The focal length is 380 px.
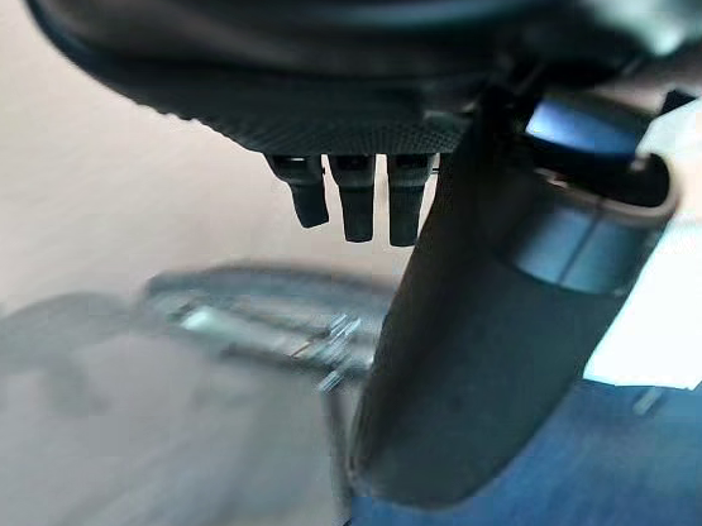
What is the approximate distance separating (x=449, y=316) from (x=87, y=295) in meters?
0.536

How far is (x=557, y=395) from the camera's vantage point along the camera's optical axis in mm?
62

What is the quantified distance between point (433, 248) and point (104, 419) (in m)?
0.550

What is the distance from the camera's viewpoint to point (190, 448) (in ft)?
1.777

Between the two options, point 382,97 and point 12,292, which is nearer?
point 382,97

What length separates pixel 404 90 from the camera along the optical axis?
2.38 inches

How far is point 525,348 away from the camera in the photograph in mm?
57

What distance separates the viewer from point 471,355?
61mm

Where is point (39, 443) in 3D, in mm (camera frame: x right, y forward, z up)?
(-333, 437, -195)

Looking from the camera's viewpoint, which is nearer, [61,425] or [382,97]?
[382,97]

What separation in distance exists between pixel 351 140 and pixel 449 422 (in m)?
0.059

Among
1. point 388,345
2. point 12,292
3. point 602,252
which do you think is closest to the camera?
point 602,252

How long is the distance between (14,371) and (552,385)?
543mm

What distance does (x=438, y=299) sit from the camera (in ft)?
0.203

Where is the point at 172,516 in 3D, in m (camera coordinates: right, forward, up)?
(-0.234, 0.515, -0.335)

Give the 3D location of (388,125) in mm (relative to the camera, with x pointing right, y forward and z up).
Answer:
(7, 71, 25)

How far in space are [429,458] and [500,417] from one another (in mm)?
18

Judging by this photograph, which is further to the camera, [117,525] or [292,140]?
[117,525]

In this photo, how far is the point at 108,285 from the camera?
1.649ft

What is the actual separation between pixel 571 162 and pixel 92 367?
560 millimetres

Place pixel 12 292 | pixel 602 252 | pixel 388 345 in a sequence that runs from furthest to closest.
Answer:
1. pixel 12 292
2. pixel 388 345
3. pixel 602 252

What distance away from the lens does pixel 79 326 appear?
1.564ft

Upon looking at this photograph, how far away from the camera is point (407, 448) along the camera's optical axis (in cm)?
7.5
